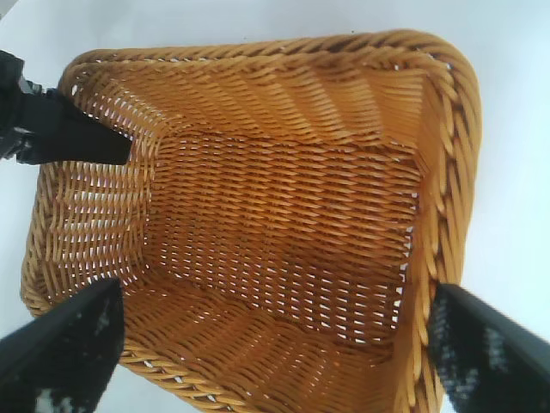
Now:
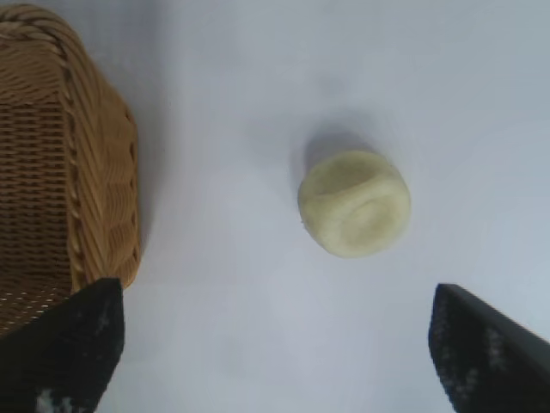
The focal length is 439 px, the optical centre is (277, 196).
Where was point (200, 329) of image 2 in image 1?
out of view
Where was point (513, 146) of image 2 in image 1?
out of view
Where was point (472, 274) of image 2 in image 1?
out of view
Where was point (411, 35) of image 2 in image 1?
out of view
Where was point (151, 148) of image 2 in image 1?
hidden
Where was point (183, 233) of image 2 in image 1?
hidden
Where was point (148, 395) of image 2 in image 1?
out of view
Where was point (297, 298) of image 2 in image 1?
out of view
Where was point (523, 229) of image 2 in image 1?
out of view
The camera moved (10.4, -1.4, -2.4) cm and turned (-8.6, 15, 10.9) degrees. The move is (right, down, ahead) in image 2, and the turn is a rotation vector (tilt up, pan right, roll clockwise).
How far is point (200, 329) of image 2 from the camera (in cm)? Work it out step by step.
Same point in image 1: out of view, so can't triangulate
Estimated depth ~ 30.1 cm
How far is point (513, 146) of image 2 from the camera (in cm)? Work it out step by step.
Same point in image 1: out of view, so can't triangulate
Estimated depth ~ 24.3 cm
